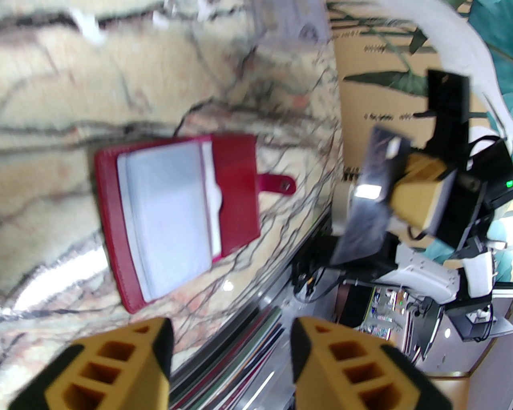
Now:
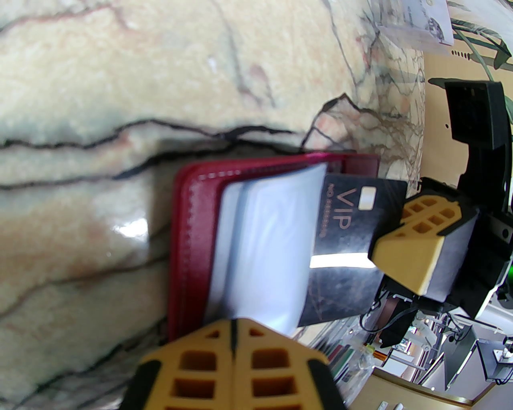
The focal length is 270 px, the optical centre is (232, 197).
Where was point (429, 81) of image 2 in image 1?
[345, 78]
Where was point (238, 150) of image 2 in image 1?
[131, 138]
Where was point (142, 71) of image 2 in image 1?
[82, 100]
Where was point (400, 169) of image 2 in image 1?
[304, 156]
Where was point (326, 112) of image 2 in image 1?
[195, 112]
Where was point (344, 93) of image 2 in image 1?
[211, 98]
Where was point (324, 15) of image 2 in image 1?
[190, 49]
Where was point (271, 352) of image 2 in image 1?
on the gripper
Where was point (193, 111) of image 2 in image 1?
[105, 116]
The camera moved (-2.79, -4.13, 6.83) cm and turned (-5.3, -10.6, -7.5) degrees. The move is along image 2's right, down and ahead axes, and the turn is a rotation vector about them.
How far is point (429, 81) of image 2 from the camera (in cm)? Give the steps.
Same point in image 1: (345, 78)
Lens distortion: too large to triangulate
Depth by eye ≈ 44.6 cm
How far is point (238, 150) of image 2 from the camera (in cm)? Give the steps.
Same point in image 1: (131, 138)
Lens distortion: too large to triangulate
Depth by eye ≈ 8.3 cm
